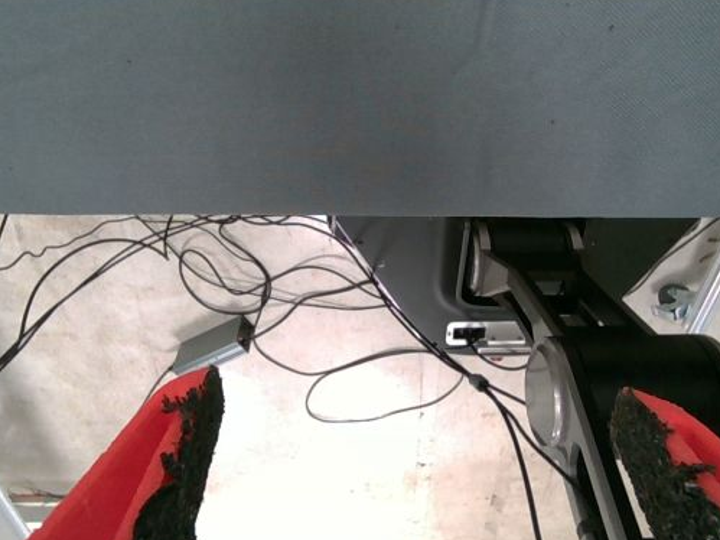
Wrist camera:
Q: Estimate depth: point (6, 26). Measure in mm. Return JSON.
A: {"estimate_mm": 190}
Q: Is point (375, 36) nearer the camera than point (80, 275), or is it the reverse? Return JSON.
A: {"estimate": "point (375, 36)"}
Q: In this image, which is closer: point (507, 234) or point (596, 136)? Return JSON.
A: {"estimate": "point (596, 136)"}
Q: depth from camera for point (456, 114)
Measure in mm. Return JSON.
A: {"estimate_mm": 211}
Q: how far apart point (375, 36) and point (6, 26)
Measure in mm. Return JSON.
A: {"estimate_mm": 126}
